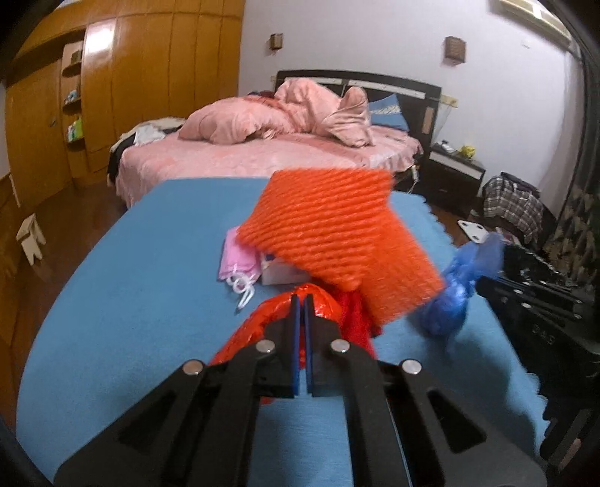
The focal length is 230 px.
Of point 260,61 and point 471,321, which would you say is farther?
point 260,61

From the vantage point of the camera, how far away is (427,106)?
1.565 meters

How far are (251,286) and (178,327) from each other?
8.1cm

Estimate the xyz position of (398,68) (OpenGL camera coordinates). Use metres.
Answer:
(0.933, 1.706, -1.567)

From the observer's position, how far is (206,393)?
5.8 cm

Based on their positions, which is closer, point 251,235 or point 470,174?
point 251,235

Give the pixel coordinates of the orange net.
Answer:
(338, 240)

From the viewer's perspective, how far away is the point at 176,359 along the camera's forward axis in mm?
155

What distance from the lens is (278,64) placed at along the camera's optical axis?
7.541ft

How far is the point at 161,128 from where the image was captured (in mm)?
1229

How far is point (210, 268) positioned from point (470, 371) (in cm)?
29.8

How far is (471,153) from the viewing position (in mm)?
1467

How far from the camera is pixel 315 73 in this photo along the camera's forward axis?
6.785 ft

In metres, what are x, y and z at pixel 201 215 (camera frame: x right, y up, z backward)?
(-0.158, 0.048, -0.338)

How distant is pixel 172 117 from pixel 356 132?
2.630 m

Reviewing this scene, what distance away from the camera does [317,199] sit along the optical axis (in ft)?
0.652

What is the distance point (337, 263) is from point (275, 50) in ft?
10.872

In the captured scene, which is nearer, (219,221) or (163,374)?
(163,374)
